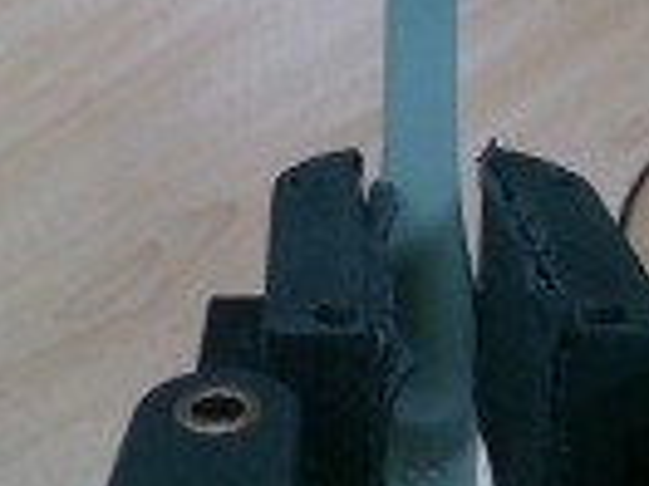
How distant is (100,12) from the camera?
1.216 feet

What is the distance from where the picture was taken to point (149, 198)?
1.074 ft

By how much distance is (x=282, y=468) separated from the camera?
0.067 metres

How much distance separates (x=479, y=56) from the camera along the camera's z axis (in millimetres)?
352

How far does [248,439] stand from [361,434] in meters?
0.013

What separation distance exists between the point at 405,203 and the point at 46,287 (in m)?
0.232

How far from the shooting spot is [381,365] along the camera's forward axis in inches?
3.20

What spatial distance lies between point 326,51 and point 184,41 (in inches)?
1.94

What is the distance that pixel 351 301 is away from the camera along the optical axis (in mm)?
81

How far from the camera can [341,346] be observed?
0.256 ft

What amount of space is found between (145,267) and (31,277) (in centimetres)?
3.3

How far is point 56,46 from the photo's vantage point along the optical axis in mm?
363

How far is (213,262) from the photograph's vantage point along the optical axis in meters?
0.314

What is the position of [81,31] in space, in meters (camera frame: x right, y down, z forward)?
(-0.085, -0.074, 0.366)

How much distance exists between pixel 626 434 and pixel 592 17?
0.302 metres

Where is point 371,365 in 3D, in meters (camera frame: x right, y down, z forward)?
(0.003, 0.009, 0.079)

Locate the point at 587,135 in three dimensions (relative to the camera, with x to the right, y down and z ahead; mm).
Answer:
(82, -34, 333)

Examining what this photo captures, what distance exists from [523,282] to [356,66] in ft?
0.901
